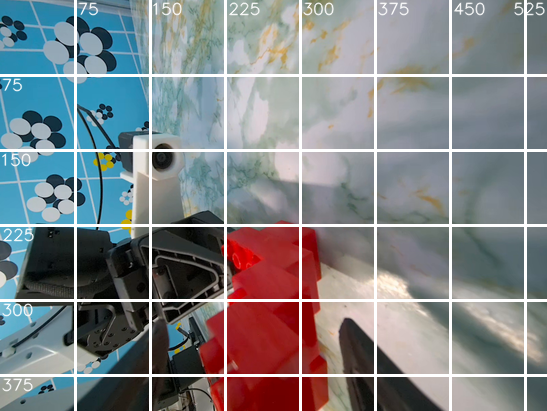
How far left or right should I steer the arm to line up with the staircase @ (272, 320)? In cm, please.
right: 0.9 centimeters
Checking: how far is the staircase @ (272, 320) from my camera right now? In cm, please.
about 8.9 centimeters
